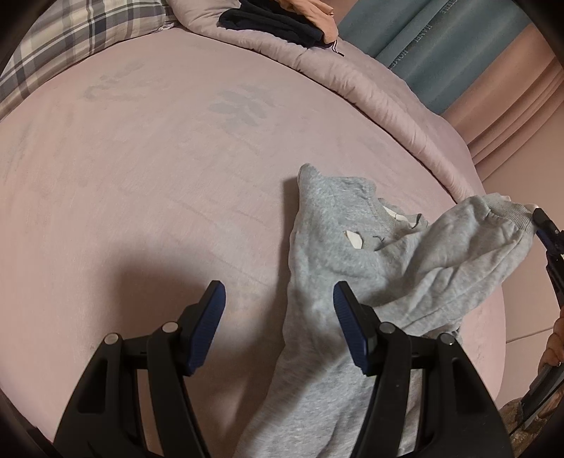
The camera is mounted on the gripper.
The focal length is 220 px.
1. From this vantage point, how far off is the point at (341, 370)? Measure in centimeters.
14.8 cm
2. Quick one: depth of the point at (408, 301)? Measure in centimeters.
15.4 cm
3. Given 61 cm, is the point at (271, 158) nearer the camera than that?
yes
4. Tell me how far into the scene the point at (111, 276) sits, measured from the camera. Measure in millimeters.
123 mm
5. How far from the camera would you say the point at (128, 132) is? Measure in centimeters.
17.8 cm
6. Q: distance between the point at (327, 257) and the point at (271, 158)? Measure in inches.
5.4 in
